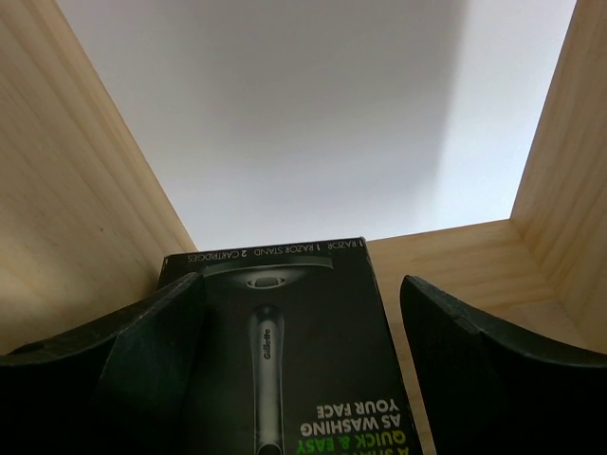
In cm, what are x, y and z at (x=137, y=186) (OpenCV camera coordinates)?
(-7.1, -1.7, 16.0)

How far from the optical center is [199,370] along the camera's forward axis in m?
0.14

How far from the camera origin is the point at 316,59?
8.73 inches

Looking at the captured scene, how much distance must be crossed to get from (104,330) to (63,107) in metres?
0.08

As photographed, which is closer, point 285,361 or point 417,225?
point 285,361

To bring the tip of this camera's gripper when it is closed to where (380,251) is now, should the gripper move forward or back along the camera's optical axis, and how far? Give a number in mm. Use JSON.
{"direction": "forward", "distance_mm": 103}

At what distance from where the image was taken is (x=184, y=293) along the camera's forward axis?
124 mm

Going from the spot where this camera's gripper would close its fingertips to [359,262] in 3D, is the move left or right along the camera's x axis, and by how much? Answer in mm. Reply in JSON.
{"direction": "right", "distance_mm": 29}

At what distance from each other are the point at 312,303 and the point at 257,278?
0.089 feet

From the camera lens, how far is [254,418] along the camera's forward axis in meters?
0.12

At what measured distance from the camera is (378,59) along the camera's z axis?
0.23 m

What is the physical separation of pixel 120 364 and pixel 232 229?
0.807ft

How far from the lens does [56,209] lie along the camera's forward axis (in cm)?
11.0

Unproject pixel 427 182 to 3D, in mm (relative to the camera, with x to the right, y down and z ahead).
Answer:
(106, -37, 313)

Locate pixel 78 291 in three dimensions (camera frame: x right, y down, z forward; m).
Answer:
(-0.069, 0.020, 0.114)

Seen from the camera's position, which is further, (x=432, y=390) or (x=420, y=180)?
(x=420, y=180)

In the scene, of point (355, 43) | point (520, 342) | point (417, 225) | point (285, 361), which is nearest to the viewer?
point (520, 342)

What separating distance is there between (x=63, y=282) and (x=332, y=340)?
0.09 meters

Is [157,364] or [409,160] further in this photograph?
[409,160]

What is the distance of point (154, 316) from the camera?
10.0 cm

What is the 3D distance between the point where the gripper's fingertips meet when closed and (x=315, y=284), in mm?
15

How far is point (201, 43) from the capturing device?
203 mm

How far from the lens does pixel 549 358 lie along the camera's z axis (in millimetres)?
59

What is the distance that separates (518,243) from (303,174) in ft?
0.52

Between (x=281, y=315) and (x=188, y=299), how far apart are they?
0.129 ft

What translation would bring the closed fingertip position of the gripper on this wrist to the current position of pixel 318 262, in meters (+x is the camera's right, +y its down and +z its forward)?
(0.010, -0.003, 0.019)

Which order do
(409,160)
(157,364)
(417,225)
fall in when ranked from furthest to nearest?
(417,225)
(409,160)
(157,364)
